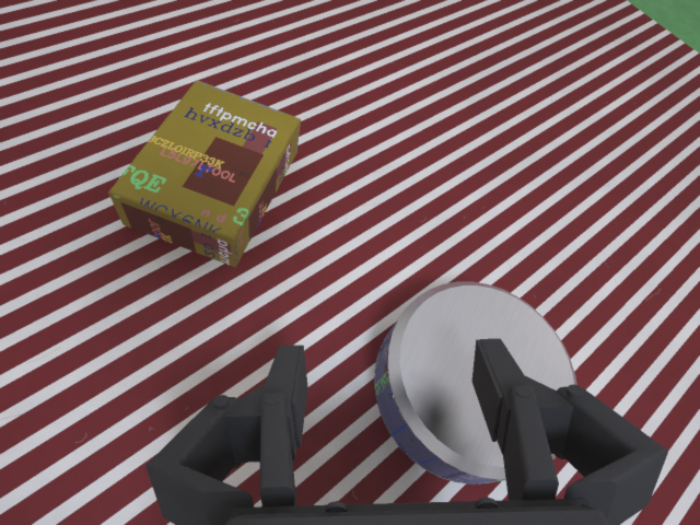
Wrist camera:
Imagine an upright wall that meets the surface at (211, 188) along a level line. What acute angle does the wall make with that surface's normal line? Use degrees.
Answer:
Roughly 0 degrees.
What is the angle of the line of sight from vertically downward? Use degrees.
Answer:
Roughly 30 degrees.
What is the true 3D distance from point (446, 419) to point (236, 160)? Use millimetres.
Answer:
Roughly 156 mm.
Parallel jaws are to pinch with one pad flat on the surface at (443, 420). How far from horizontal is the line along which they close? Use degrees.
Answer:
Roughly 90 degrees.
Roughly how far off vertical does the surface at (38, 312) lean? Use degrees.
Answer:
Roughly 90 degrees.
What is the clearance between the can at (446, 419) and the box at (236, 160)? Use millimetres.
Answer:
Roughly 83 mm.
